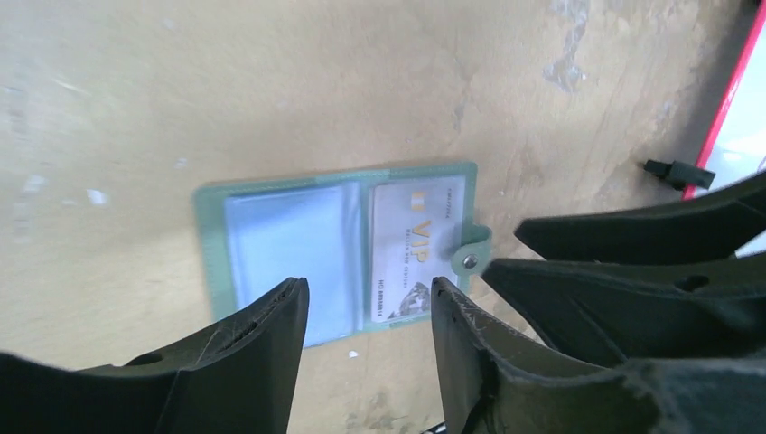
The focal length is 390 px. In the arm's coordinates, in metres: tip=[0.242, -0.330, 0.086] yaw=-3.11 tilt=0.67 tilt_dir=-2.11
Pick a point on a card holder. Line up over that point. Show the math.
Card holder: at (368, 231)
Going straight down, the gripper lands at: (321, 232)
Error right in the picture ≈ 0.027 m
Error up in the picture ≈ -0.003 m
Picture right, in the arm's axes = (cos(yaw), sin(yaw)) = (cos(-3.11), sin(-3.11)) = (-1.000, -0.032)
Picture up, in the arm's axes = (-sin(yaw), cos(yaw)) = (0.032, -1.000)
Move = error right × picture right + error up × picture up = 0.027 × (-1.000, -0.032) + (-0.003) × (0.032, -1.000) = (-0.027, 0.002) m
Target = tip + move = (0.242, -0.330) + (-0.027, 0.002) = (0.215, -0.328) m
Length of the move = √((-0.027)² + 0.002²) = 0.027 m
Lined up already (within 0.02 m)? 0.027 ≥ 0.02, so no
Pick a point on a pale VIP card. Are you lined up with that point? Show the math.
Pale VIP card: at (418, 203)
Going straight down, the gripper lands at: (321, 232)
Error right in the picture ≈ 0.058 m
Error up in the picture ≈ 0.011 m
Picture right, in the arm's axes = (cos(yaw), sin(yaw)) = (cos(-3.11), sin(-3.11)) = (-1.000, -0.032)
Picture up, in the arm's axes = (-sin(yaw), cos(yaw)) = (0.032, -1.000)
Move = error right × picture right + error up × picture up = 0.058 × (-1.000, -0.032) + 0.011 × (0.032, -1.000) = (-0.058, -0.013) m
Target = tip + move = (0.242, -0.330) + (-0.058, -0.013) = (0.184, -0.343) m
Length of the move = √((-0.058)² + (-0.013)²) = 0.059 m
Lined up (within 0.02 m)? 0.059 ≥ 0.02, so no
